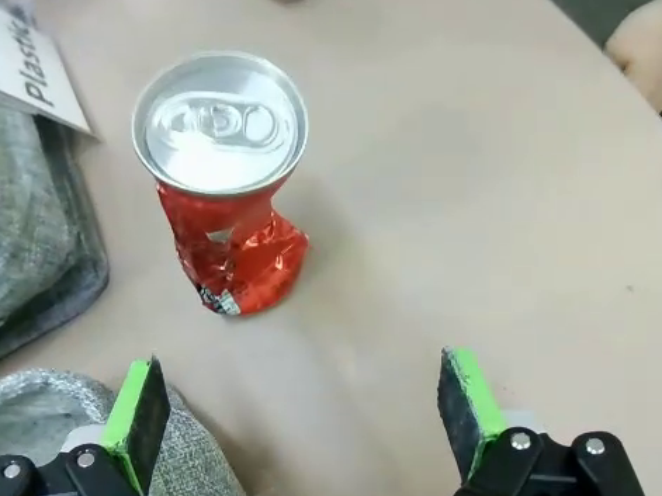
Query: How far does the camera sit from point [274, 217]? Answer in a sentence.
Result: I'd say 0.215 m.
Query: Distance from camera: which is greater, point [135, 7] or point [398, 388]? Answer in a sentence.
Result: The more distant is point [135, 7].
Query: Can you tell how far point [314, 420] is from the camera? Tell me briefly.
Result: Close to 0.225 m.
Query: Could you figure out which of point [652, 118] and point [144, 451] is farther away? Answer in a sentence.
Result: Point [652, 118] is more distant.
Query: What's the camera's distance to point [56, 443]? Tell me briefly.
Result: 0.208 m from the camera.
